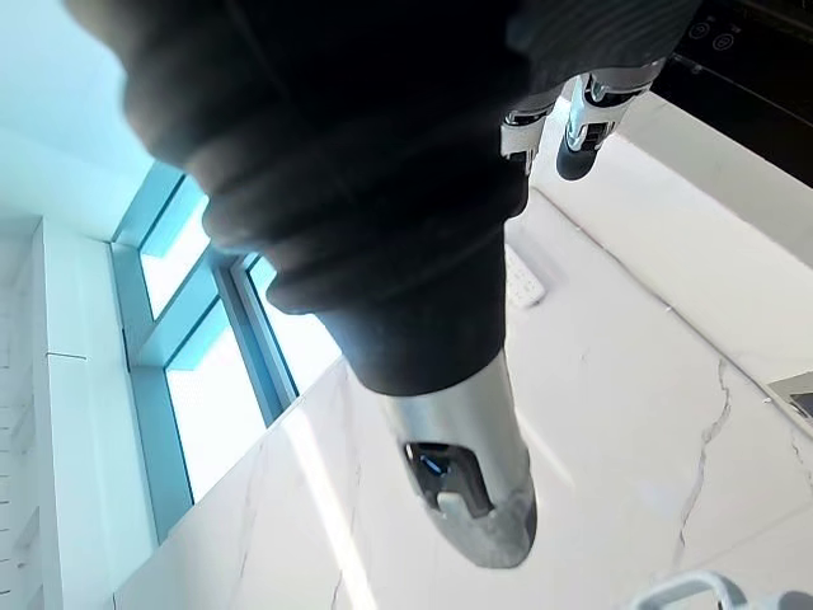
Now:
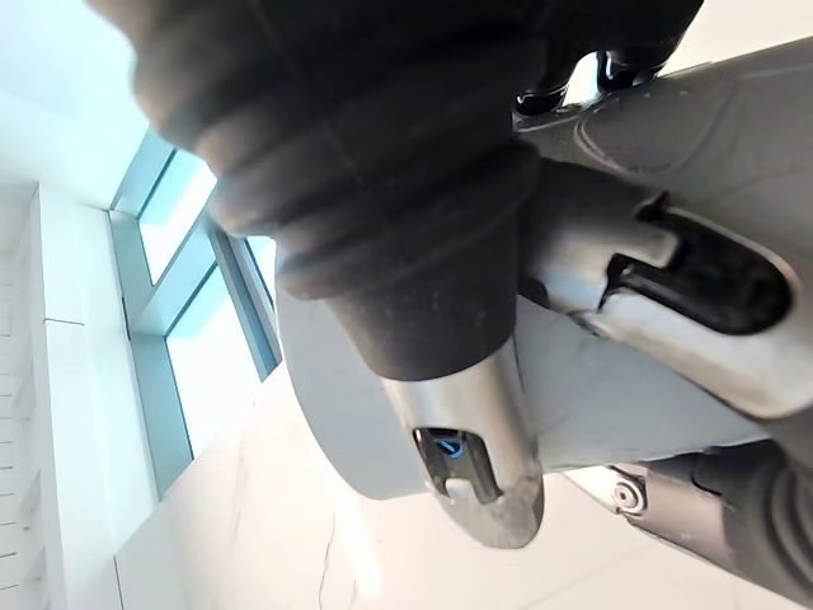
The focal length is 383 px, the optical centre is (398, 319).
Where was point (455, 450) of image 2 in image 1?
moved
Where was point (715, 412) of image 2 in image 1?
out of view
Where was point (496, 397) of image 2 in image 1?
moved
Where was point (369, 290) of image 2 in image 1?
on the gripper
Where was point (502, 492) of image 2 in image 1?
moved
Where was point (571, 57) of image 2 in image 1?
on the gripper
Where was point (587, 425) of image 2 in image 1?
out of view
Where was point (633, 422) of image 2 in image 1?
out of view
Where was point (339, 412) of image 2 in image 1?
out of view
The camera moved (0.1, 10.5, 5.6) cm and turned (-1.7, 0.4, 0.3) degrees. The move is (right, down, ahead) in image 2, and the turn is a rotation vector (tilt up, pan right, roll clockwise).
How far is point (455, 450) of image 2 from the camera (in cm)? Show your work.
Match in image 1: it moved, so can't triangulate
Depth by eye ≈ 7.6 cm
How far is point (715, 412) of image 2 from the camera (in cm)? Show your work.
Match in image 1: out of view, so can't triangulate
Depth by eye ≈ 8.3 cm
